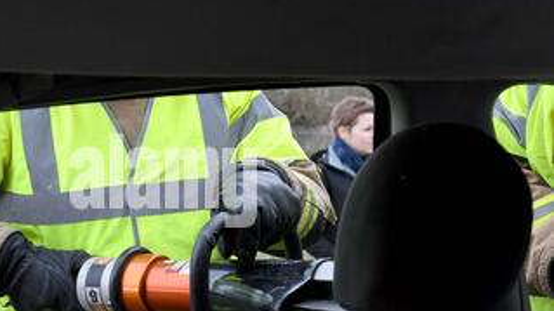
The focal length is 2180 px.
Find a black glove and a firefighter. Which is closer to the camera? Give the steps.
Black glove: at (268, 209), depth ≈ 332.7 cm
Firefighter: at (82, 211), depth ≈ 368.4 cm
Comparison: 332.7 < 368.4
Closer: black glove
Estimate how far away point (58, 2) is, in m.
2.53
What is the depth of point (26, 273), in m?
3.64
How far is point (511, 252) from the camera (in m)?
2.82
